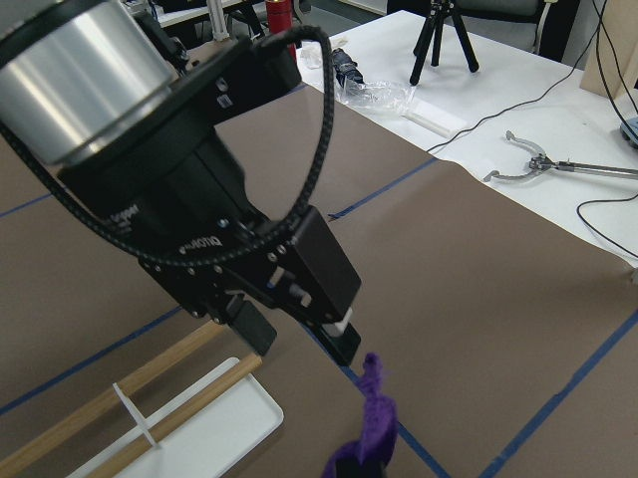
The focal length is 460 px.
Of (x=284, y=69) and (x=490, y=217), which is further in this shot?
(x=490, y=217)

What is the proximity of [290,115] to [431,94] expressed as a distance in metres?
0.438

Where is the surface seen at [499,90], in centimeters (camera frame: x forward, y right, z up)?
(120.7, 47.1, 38.7)

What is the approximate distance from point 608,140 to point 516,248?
1.787 feet

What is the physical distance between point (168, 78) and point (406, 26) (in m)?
1.503

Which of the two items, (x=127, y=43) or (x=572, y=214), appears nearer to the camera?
(x=127, y=43)

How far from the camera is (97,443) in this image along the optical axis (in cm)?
51.6

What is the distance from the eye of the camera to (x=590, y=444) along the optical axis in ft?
1.572

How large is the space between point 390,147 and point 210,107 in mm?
645

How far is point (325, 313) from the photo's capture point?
0.253 metres

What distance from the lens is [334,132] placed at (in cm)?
93.1

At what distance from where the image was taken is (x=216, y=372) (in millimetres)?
568

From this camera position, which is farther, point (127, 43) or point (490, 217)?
point (490, 217)

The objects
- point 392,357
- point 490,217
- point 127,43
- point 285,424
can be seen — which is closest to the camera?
point 127,43

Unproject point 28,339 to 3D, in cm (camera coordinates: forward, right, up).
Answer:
(62.6, -39.7, -13.9)

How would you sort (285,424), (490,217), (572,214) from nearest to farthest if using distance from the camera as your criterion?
(285,424) → (490,217) → (572,214)

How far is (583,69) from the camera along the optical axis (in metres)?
1.313

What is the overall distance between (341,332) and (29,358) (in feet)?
1.729

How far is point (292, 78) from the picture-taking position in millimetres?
269

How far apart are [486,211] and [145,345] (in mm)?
546

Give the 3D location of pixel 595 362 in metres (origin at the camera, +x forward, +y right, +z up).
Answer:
(0.542, 0.325, -0.148)

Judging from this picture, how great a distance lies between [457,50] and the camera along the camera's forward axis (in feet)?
4.549

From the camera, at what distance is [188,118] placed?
223 millimetres
